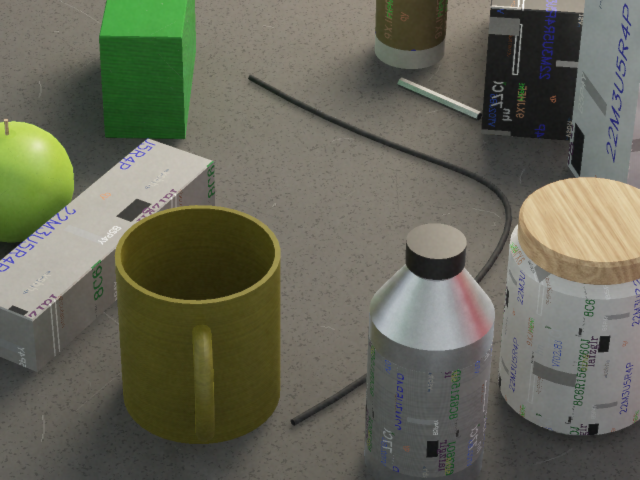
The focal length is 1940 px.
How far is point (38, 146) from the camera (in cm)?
117.0
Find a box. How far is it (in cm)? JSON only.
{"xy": [532, 68], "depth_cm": 127.2}
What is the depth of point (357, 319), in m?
1.14
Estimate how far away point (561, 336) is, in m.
1.02
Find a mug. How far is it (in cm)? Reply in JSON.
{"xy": [199, 344], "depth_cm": 99.1}
